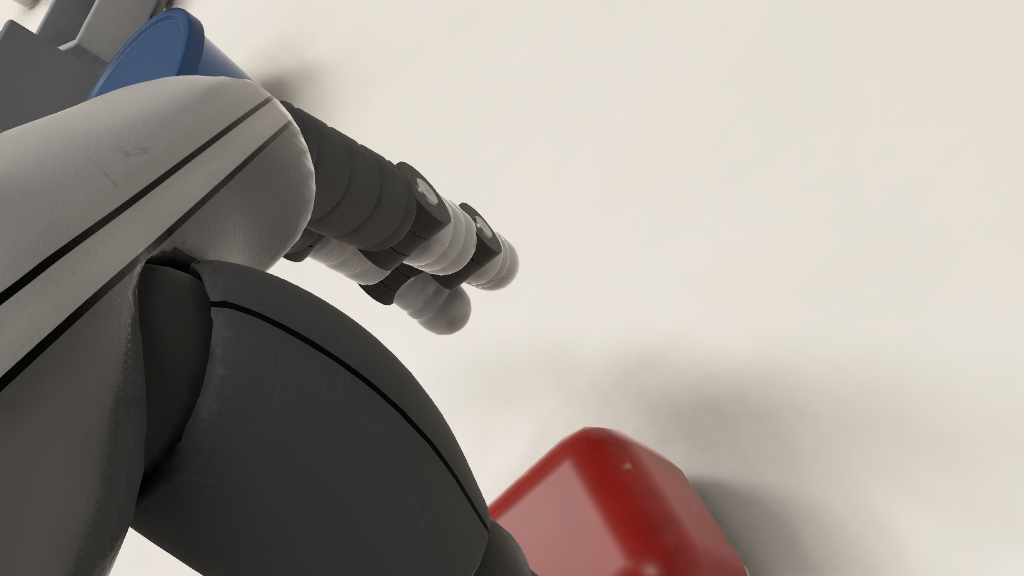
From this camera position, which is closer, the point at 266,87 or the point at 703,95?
the point at 703,95

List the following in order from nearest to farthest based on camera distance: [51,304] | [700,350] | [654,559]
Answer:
[51,304] → [654,559] → [700,350]

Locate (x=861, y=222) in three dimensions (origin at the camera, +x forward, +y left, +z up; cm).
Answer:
(22.3, -8.8, 1.6)

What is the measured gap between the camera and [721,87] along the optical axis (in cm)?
27.2

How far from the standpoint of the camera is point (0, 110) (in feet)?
1.751

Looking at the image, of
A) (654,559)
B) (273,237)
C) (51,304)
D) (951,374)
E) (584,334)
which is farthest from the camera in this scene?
(584,334)

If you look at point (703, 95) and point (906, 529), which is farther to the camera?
point (703, 95)

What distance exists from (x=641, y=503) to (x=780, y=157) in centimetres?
11.5

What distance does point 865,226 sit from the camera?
0.222 m

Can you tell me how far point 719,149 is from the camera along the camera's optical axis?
0.262 metres

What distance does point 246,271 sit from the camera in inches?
3.53

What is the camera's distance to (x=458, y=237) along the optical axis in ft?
0.604

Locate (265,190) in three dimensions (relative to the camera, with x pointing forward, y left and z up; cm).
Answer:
(11.0, 3.1, 1.2)

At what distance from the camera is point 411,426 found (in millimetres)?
93

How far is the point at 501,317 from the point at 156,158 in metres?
0.200

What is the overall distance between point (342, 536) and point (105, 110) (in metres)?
0.056

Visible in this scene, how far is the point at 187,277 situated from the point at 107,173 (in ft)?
0.041

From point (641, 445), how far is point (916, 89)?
0.118 m

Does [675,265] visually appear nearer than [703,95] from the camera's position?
Yes

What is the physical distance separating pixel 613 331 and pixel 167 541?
0.184 meters

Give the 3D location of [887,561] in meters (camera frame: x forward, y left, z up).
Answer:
(0.186, -0.079, -0.057)

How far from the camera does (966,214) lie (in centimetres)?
20.7

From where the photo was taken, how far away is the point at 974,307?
197mm
